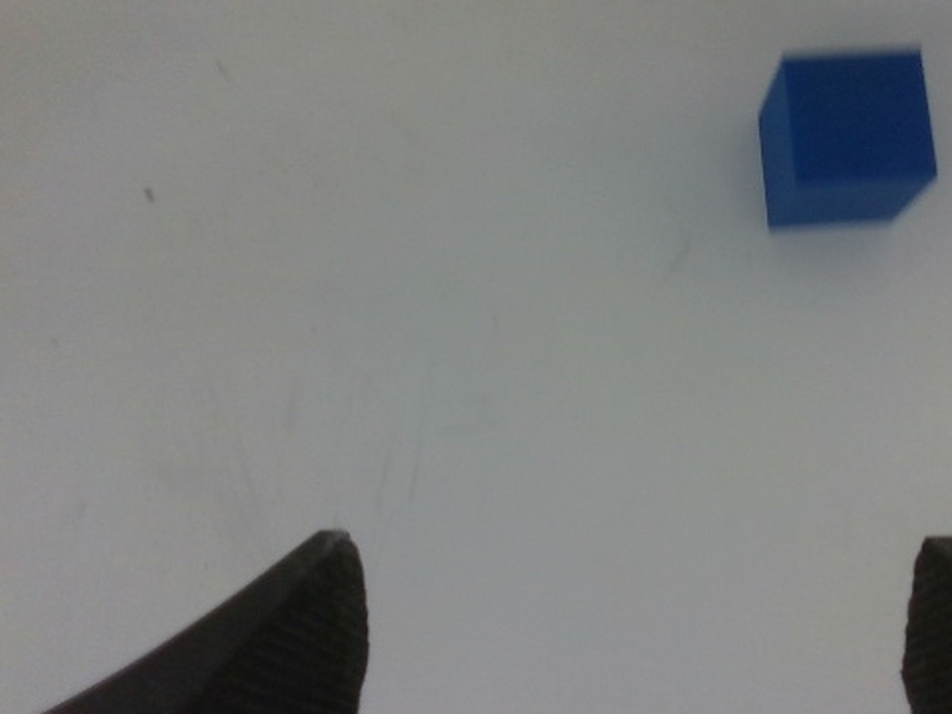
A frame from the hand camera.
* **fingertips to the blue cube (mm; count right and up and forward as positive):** [79, 39, 218]
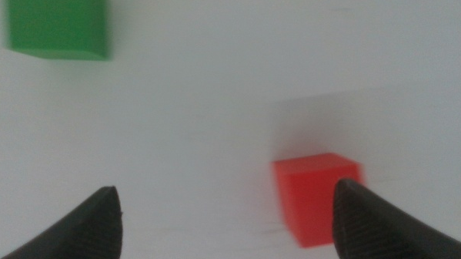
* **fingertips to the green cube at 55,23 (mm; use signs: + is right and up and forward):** [-104, 51, 122]
